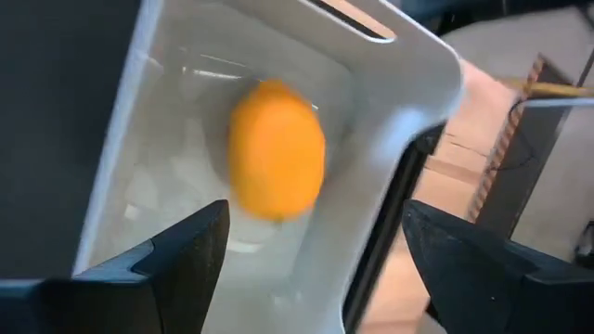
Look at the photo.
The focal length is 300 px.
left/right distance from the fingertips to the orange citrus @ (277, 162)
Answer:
Estimate: 2.2 centimeters left.
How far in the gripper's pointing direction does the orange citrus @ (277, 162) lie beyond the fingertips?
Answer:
6.5 centimeters in the pointing direction.
